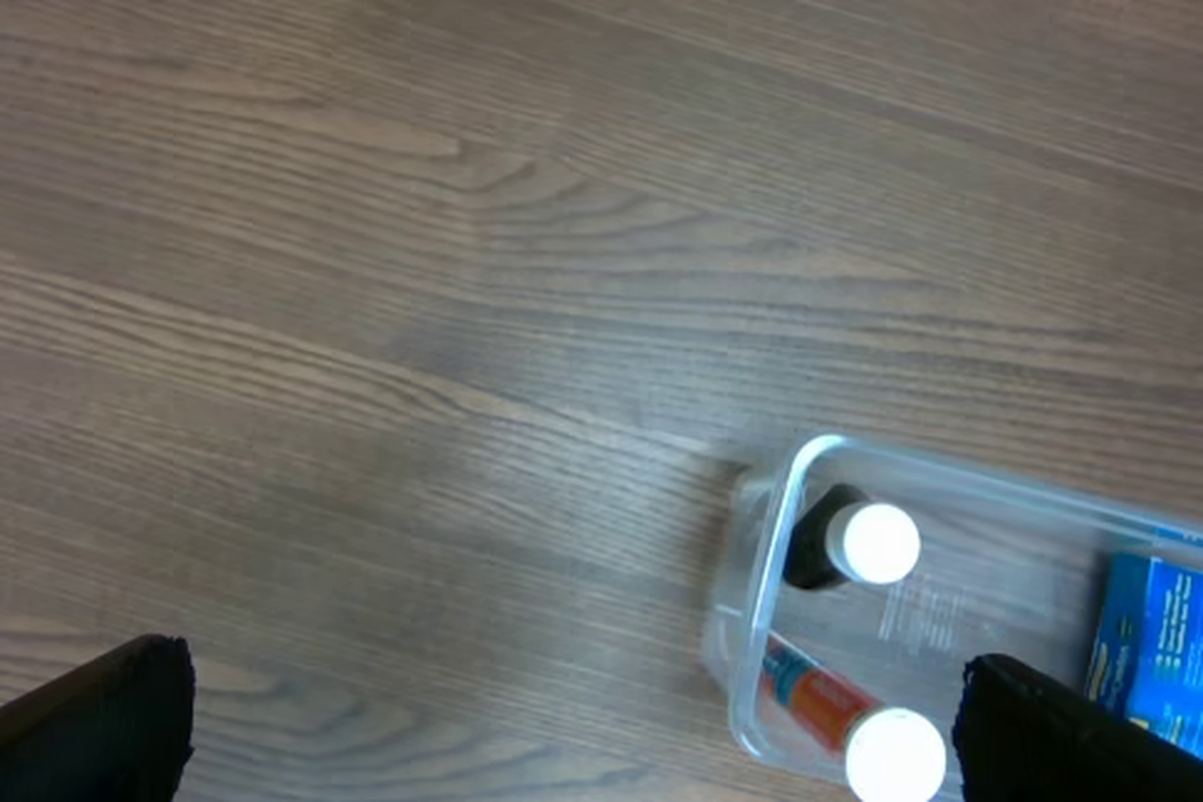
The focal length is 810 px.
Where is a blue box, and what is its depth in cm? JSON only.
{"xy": [1194, 629], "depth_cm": 38.9}
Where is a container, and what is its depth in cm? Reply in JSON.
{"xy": [1001, 587], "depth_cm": 42.2}
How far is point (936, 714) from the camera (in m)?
0.41
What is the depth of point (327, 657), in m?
0.39
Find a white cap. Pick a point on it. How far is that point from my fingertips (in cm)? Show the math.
Where the fingertips would meet: at (564, 684), depth: about 9.5 cm
White cap: at (875, 538), depth: about 30.2 cm
Ahead = object depth - fingertip depth = 30.2 - 9.5 = 20.7 cm
Right of the fingertips: about 11.4 cm
Down from the fingertips: about 1.8 cm
Straight-line distance = sqrt(ahead^2 + right^2 + down^2) = sqrt(20.7^2 + 11.4^2 + 1.8^2) = 23.7 cm
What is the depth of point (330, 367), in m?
0.40
